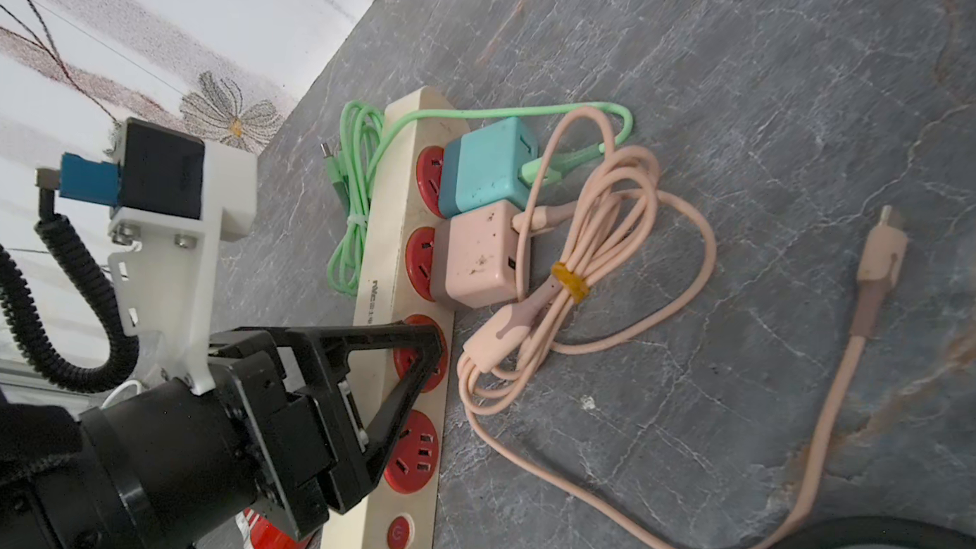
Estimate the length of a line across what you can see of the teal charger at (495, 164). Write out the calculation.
True size ≈ 4.1 cm
Edge pixels: (442, 172), (530, 160)
Apparent size = √((530 - 442)² + (172 - 160)²) = 89 px
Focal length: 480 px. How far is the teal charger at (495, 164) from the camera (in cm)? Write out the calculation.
Distance = focal length × true size / apparent size = 480 × 4.1 / 89 = 22.1 cm
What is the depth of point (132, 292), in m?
0.163
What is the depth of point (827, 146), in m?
0.160
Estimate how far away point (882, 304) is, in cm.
14.1
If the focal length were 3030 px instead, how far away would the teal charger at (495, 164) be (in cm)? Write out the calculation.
Distance = focal length × true size / apparent size = 3030 × 4.1 / 89 = 139.6 cm
